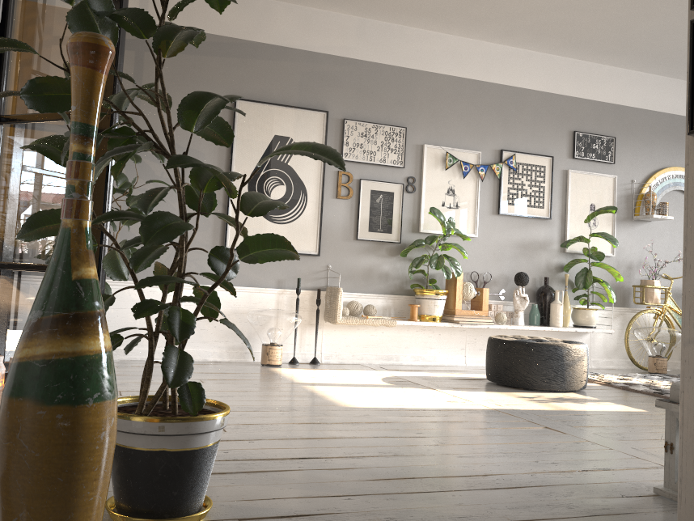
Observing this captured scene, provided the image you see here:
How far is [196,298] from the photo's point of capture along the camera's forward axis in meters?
2.02

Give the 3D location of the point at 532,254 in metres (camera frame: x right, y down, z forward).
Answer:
(1.75, -0.06, 6.79)

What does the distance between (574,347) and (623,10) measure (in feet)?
9.13

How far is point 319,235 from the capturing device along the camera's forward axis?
5.99 m

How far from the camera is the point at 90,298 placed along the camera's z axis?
4.43 ft

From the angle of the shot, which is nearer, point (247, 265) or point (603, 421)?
point (603, 421)

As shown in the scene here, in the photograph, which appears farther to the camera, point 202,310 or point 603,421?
point 603,421

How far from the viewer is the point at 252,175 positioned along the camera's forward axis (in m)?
1.97

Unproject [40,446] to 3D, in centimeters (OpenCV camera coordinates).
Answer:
(-54, 33, 126)

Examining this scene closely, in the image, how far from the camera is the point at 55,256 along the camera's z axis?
1346 mm

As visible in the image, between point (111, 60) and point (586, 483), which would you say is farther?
point (586, 483)

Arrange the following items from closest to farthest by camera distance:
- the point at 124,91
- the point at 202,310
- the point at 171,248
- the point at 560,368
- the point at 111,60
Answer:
the point at 111,60, the point at 124,91, the point at 202,310, the point at 560,368, the point at 171,248

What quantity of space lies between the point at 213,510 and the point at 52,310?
994 mm

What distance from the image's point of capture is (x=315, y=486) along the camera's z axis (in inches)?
93.4

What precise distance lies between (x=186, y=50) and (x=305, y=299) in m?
2.24

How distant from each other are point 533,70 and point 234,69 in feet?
9.54

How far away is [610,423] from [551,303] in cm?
272

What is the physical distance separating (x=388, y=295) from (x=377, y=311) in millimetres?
171

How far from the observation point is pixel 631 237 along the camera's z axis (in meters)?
7.21

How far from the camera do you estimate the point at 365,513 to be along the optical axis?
83.7 inches

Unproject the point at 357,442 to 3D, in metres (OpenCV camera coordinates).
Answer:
(0.04, 0.77, 3.06)

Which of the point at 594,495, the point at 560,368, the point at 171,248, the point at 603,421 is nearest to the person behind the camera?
the point at 594,495

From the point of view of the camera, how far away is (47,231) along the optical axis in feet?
7.10
